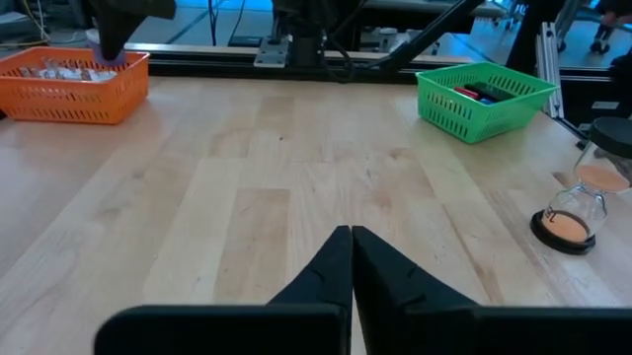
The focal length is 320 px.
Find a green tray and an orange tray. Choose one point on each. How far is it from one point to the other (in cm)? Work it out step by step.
Green tray: at (472, 119), depth: about 36.0 cm
Orange tray: at (51, 100), depth: about 35.0 cm
Offset across the image: about 47.0 cm
Depth offset = 36.0 - 35.0 = 1.0 cm
Distance = sqrt(offset across the image^2 + depth offset^2) = sqrt(47.0^2 + 1.0^2) = 47.0 cm
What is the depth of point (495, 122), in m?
0.373
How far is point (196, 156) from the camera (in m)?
0.336
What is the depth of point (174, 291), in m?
0.209
